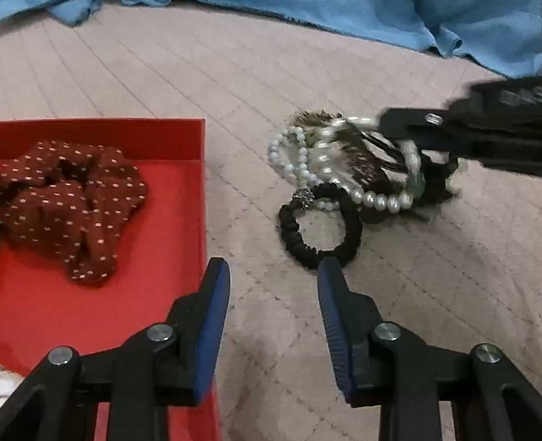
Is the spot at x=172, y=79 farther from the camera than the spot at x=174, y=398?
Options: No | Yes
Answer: Yes
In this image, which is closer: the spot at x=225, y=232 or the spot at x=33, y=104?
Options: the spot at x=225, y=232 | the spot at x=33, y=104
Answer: the spot at x=225, y=232
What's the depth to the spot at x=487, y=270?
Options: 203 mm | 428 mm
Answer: 203 mm
